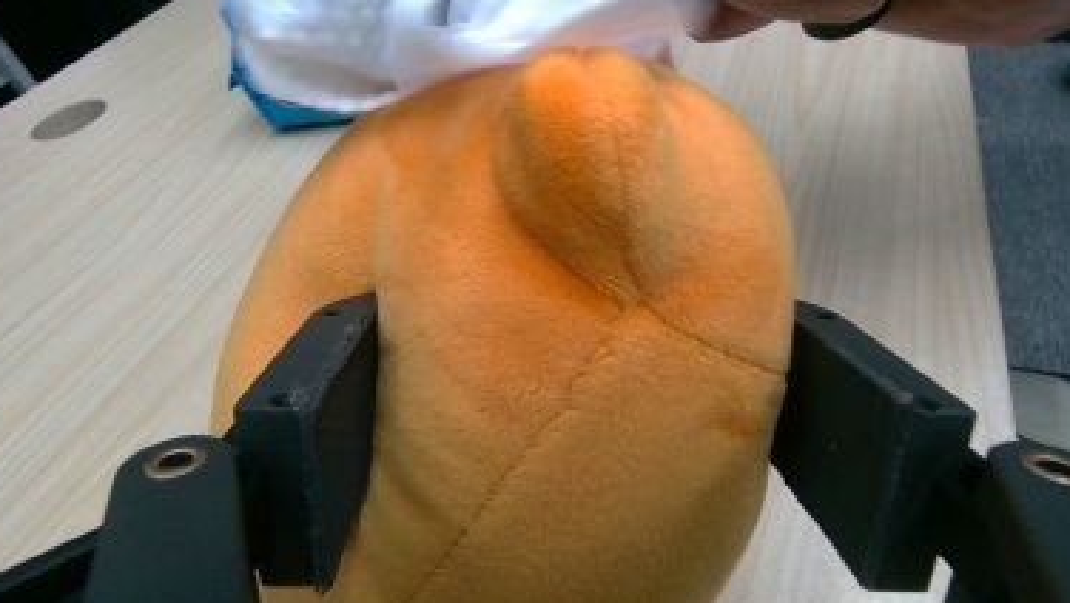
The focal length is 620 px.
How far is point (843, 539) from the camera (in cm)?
7.7
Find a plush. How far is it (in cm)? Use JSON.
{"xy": [539, 382], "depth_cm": 7.7}
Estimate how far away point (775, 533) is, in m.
0.159
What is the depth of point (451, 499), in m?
0.079
